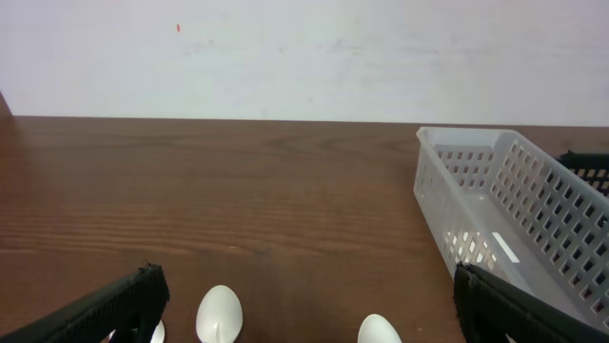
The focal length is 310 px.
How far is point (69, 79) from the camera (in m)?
0.558
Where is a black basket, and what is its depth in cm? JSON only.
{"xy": [588, 165], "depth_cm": 34.5}
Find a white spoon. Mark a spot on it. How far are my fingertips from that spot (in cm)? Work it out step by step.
Where the fingertips would meet: at (303, 281), depth ≈ 9.5 cm
White spoon: at (221, 313), depth ≈ 25.7 cm
Forward = object depth - fingertip depth = 25.7 - 9.5 = 16.2 cm
Right of the fingertips ≈ -7.1 cm
Down from the fingertips ≈ 8.5 cm
Straight-line distance = sqrt(forward^2 + right^2 + down^2) = sqrt(16.2^2 + (-7.1)^2 + 8.5^2) = 19.6 cm
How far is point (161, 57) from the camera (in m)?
0.538
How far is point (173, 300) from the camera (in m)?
0.270
